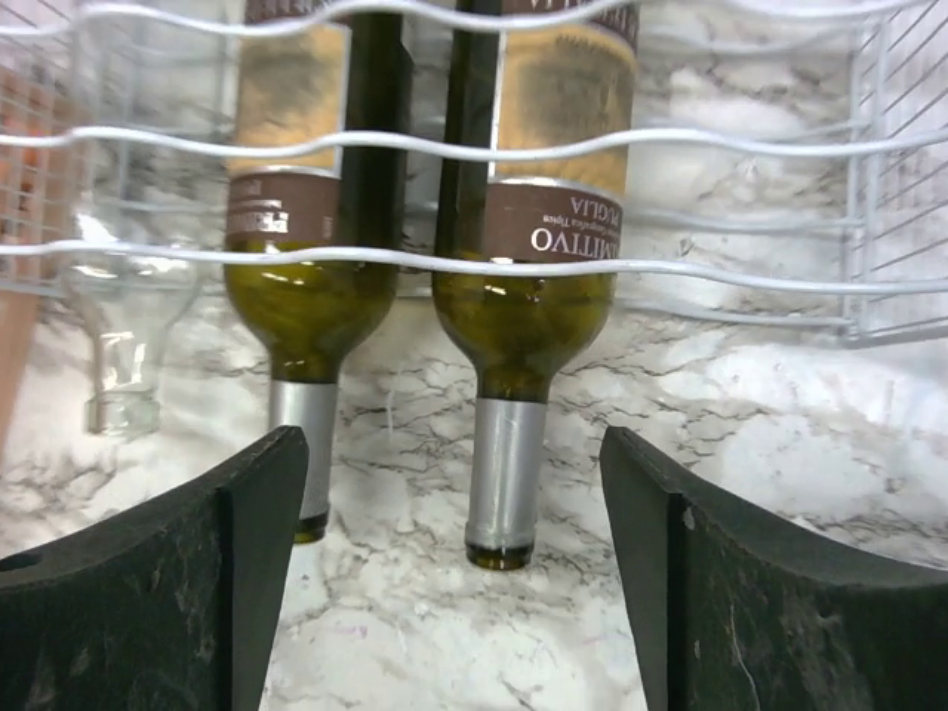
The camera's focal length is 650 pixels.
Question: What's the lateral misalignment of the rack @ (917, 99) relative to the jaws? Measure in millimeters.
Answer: right by 199 millimeters

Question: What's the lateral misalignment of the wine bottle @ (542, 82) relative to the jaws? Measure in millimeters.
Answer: right by 28 millimeters

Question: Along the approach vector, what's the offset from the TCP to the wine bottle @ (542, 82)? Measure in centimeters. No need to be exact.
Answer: 14 centimeters

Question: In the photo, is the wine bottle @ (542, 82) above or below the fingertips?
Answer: above

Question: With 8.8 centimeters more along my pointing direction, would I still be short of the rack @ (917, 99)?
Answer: yes

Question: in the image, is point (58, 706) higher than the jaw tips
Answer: no

